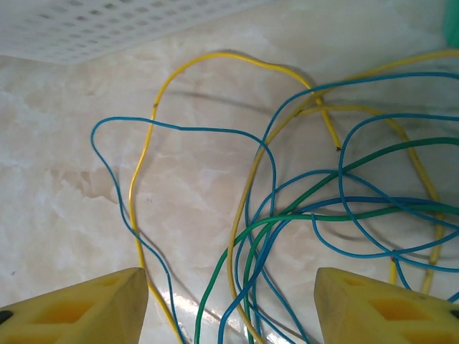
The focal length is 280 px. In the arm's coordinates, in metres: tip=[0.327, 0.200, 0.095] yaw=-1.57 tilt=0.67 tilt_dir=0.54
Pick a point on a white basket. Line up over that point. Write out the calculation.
White basket: at (61, 31)
Where the gripper would land: (282, 248)
Error right in the image ≈ -0.115 m
Error up in the image ≈ 0.128 m
Image right, in the arm's axes = (cos(yaw), sin(yaw)) = (cos(-1.57), sin(-1.57)) = (0.001, -1.000)
Image up, in the arm's axes = (-sin(yaw), cos(yaw)) = (1.000, 0.001)
Move = error right · image right + error up · image up = -0.115 · (0.001, -1.000) + 0.128 · (1.000, 0.001) = (0.128, 0.115) m
Goal = tip + move = (0.327, 0.200) + (0.128, 0.115) = (0.455, 0.315) m
Length of the move = √(0.128² + 0.115²) = 0.172 m
Lined up to begin with (within 0.02 m)? 0.172 ≥ 0.02, so no
